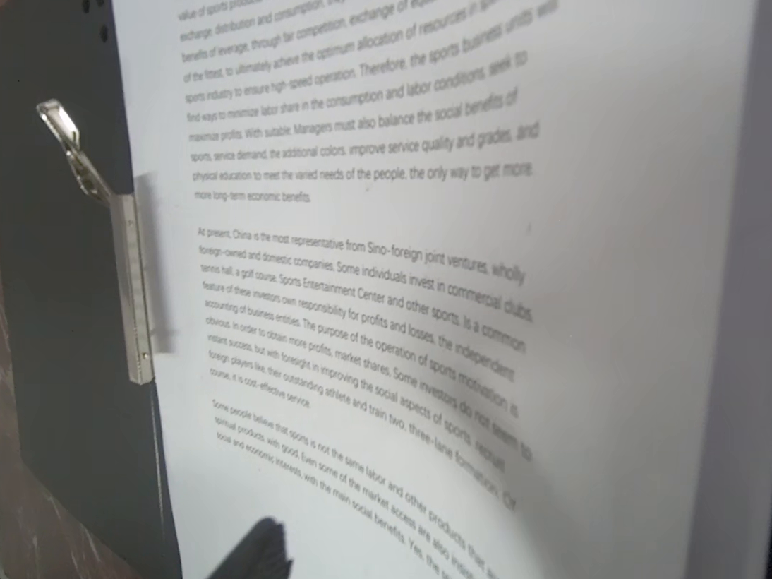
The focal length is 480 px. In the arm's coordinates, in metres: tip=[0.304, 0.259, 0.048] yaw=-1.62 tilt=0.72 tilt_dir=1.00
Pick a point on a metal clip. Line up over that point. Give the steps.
Metal clip: pixel (136, 322)
Spot straight below the gripper: (498, 478)
Error right in the image ≈ -0.152 m
Error up in the image ≈ 0.018 m
Image right, in the arm's axes = (cos(yaw), sin(yaw)) = (cos(-1.62), sin(-1.62)) = (-0.049, -0.999)
Image up, in the arm's axes = (-sin(yaw), cos(yaw)) = (0.999, -0.049)
Move = error right × image right + error up × image up = -0.152 × (-0.049, -0.999) + 0.018 × (0.999, -0.049) = (0.025, 0.151) m
Goal = tip + move = (0.304, 0.259) + (0.025, 0.151) = (0.329, 0.410) m
Distance to move = √(0.025² + 0.151²) = 0.153 m
Lined up already (within 0.02 m)? 0.153 ≥ 0.02, so no
